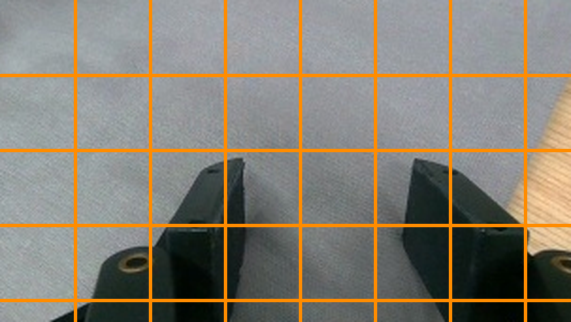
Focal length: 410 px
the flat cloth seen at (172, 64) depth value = 14 cm
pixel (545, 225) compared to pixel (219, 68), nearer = Pixel (545, 225)
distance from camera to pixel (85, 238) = 10 cm
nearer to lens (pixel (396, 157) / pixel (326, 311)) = Pixel (326, 311)
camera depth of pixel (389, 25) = 15 cm
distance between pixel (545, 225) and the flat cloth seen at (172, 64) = 13 cm
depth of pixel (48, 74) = 14 cm
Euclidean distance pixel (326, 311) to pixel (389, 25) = 11 cm
